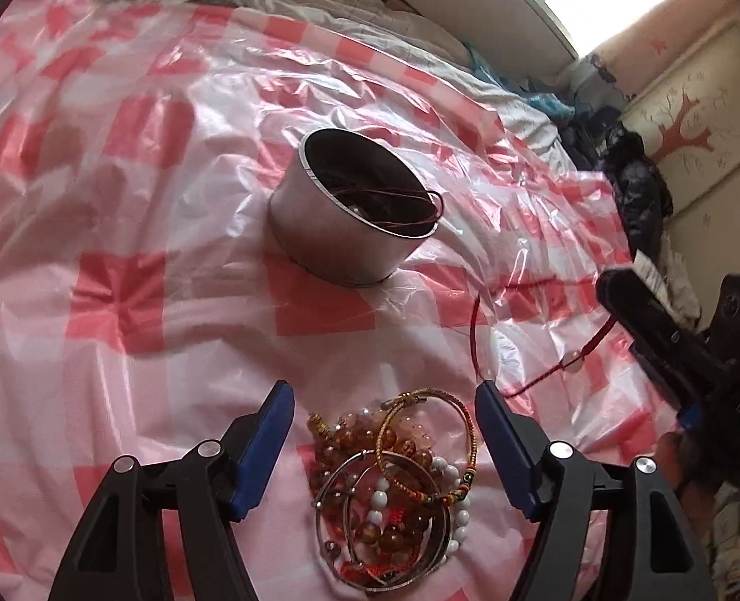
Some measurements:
The photo places the surface at [628, 255] at a depth of 24.1 in.
From the viewpoint of this photo, the smooth round metal tin at pixel [343, 231] is 6.2 in away.
The vector from the smooth round metal tin at pixel [343, 231] to the surface at [557, 151] has a length of 38.5 in.
In the comparison between the surface at [557, 151] and the surface at [652, 310], the closer to the camera is the surface at [652, 310].
The surface at [411, 559] appears at a camera distance of 4.6 in.
From the camera, the surface at [603, 355] is more distant than the surface at [189, 417] by 8.7 in.
The Euclidean distance from the surface at [652, 310] to the surface at [411, 559] measures 6.1 in.
The camera depth at the surface at [207, 480] is 2.4 in.
